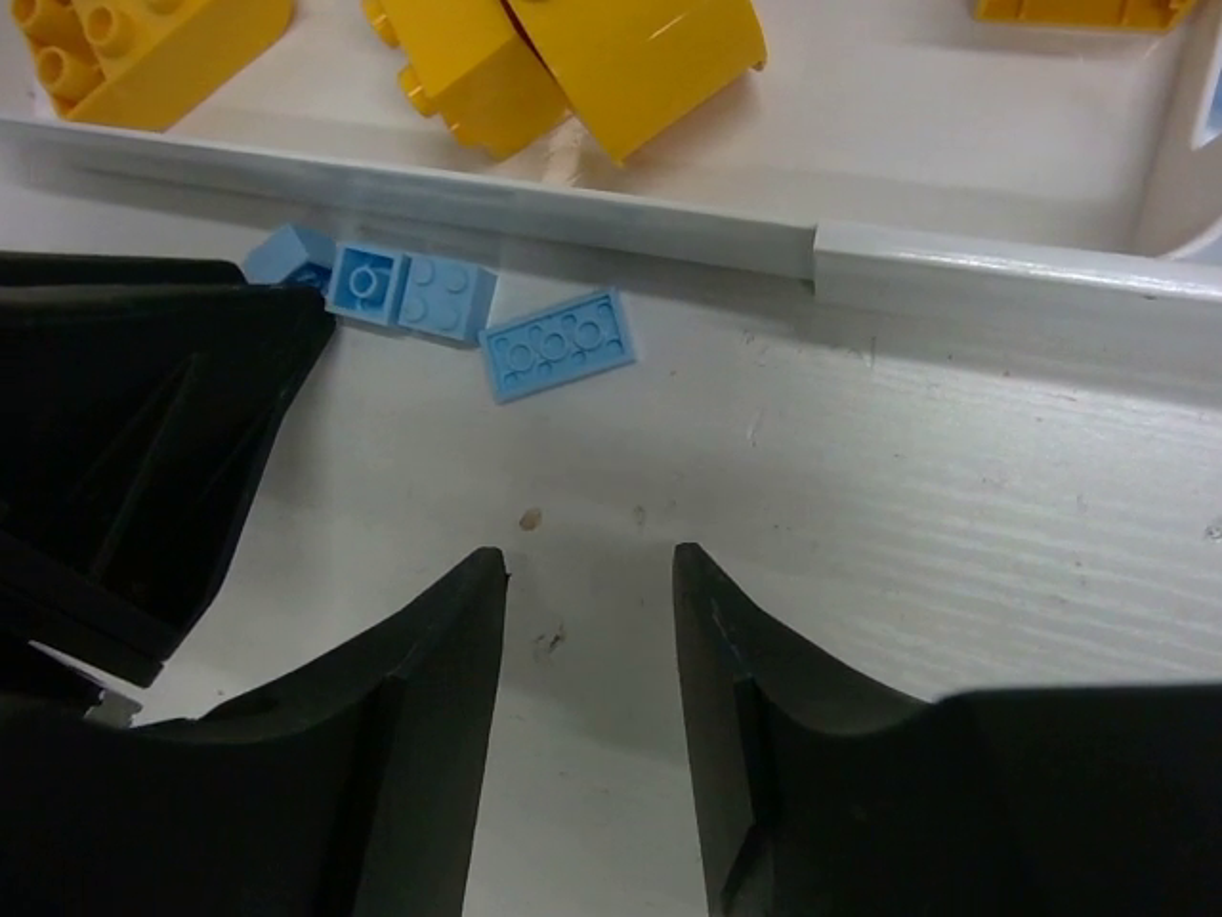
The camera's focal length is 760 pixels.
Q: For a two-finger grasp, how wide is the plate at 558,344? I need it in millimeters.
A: 16
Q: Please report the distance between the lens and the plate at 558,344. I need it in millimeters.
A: 160
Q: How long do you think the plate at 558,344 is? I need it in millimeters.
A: 32
